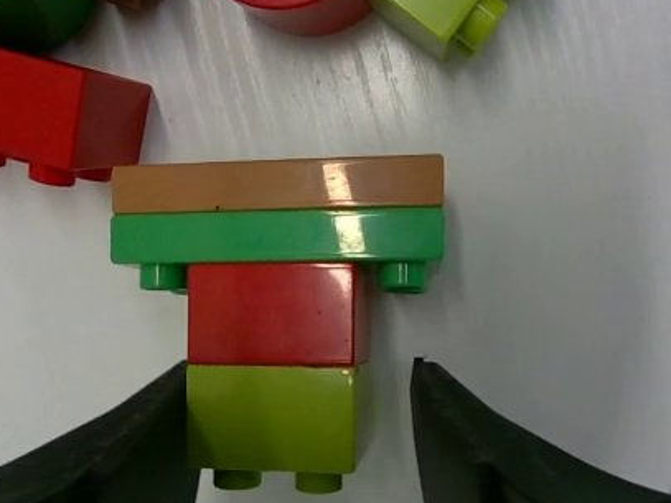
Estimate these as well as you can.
The scene depth at the yellow-green brick at column 259, row 421 is 12.0 cm.
Lengthwise, the yellow-green brick at column 259, row 421 comes in at around 3.2 cm.
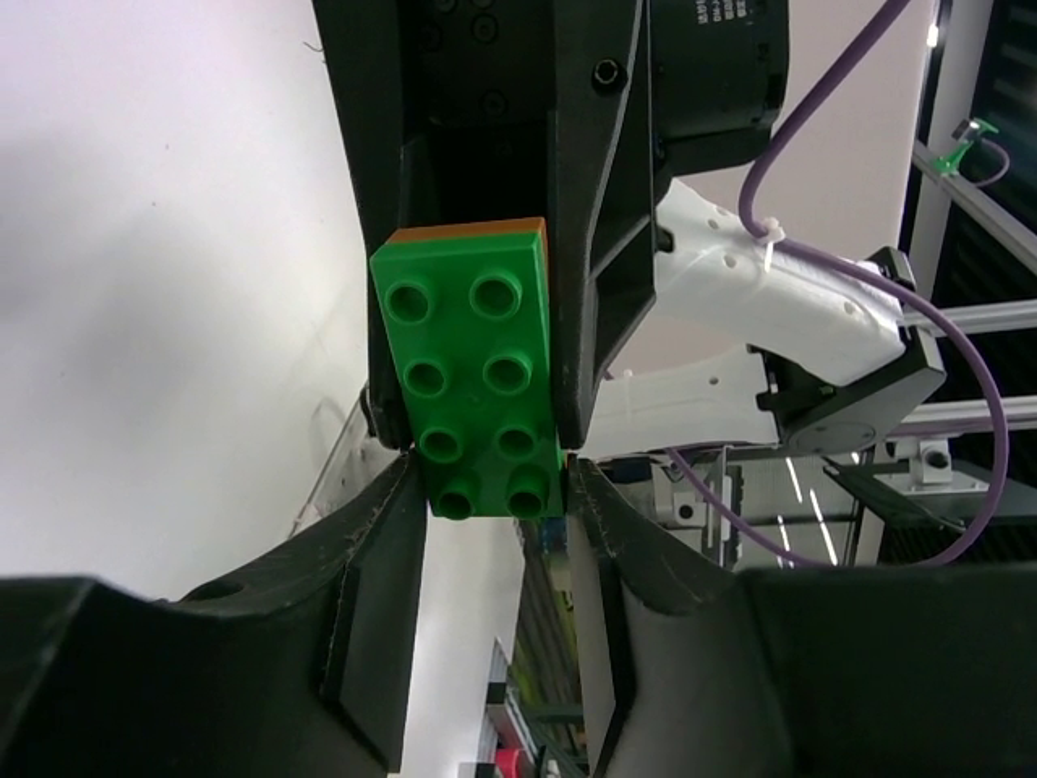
The scene depth at the green brick at column 462, row 299 is 12.4 cm.
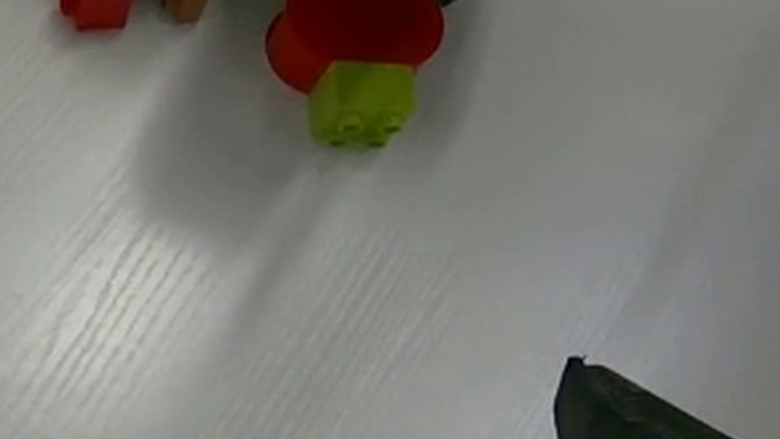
The scene depth at the green brick at column 361, row 103 is 37.9 cm.
